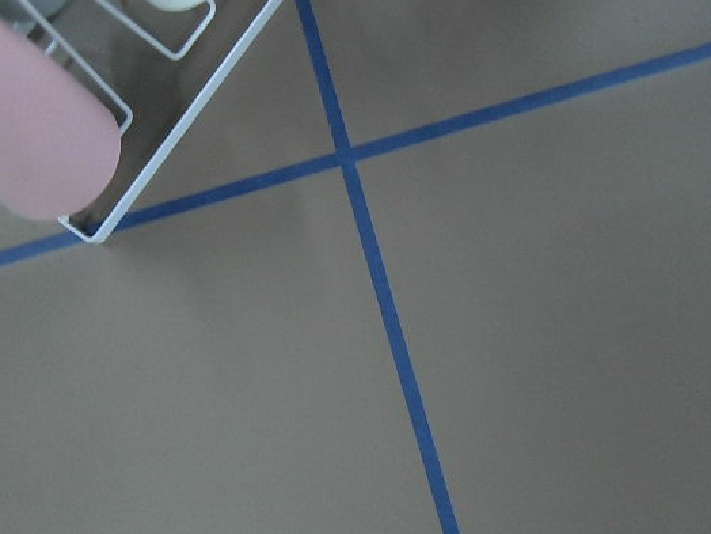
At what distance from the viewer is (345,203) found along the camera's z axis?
0.394 metres

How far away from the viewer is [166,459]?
38.9 centimetres

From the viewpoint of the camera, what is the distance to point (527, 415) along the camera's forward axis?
0.385 m

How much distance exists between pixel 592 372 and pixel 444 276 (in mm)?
106

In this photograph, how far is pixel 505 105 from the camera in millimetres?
394

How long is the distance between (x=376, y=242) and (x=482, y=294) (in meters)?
0.072

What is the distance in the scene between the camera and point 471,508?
38.3 cm

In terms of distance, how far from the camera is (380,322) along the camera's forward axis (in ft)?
1.278

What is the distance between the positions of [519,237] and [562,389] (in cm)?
9.6

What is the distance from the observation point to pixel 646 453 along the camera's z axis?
1.253 ft

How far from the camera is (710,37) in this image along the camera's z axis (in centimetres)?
39.2

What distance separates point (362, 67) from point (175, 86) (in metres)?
0.119

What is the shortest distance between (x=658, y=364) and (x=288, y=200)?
24.7cm

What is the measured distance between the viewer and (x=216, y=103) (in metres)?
0.398

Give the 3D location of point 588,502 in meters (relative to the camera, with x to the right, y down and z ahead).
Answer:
(0.139, 0.140, 0.381)

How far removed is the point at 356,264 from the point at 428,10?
0.548 feet

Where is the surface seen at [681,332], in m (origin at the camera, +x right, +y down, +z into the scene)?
(0.197, 0.039, 0.384)

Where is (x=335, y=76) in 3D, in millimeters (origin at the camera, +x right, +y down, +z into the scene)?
(-12, -120, 397)
